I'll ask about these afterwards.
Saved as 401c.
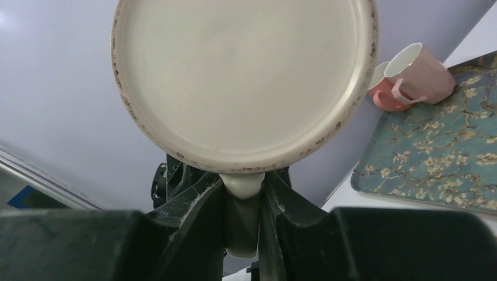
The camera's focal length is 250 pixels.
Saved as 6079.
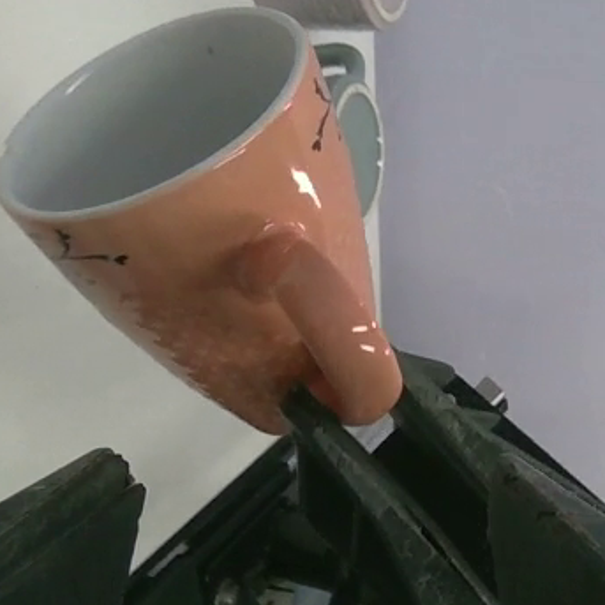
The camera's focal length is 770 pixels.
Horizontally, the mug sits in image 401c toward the right.
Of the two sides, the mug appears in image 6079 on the left.
